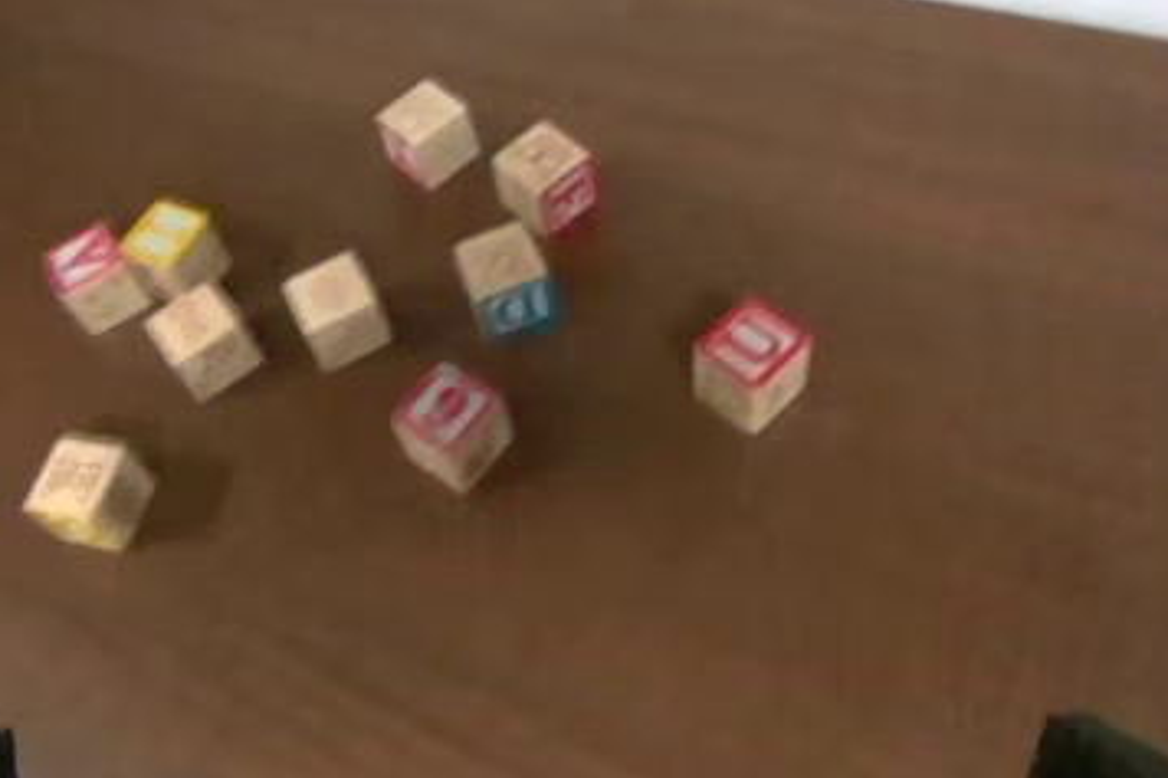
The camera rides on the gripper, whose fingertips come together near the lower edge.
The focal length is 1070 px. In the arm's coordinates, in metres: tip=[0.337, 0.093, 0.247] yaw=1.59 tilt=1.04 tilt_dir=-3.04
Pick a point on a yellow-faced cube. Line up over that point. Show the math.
Yellow-faced cube: at (86, 500)
Going straight down, the gripper lands: below the image
Gap right in the image ≈ -0.191 m
Gap up in the image ≈ 0.155 m
Image right, in the arm's axes = (cos(yaw), sin(yaw)) = (cos(1.59), sin(1.59)) = (-0.019, 1.000)
Image up, in the arm's axes = (-sin(yaw), cos(yaw)) = (-1.000, -0.019)
Move = gap right × image right + gap up × image up = -0.191 × (-0.019, 1.000) + 0.155 × (-1.000, -0.019) = (-0.151, -0.194) m
New position = tip + move = (0.337, 0.093) + (-0.151, -0.194) = (0.186, -0.101) m
Length of the move = √((-0.151)² + (-0.194)²) = 0.246 m
Lined up already (within 0.02 m)? 0.246 ≥ 0.02, so no
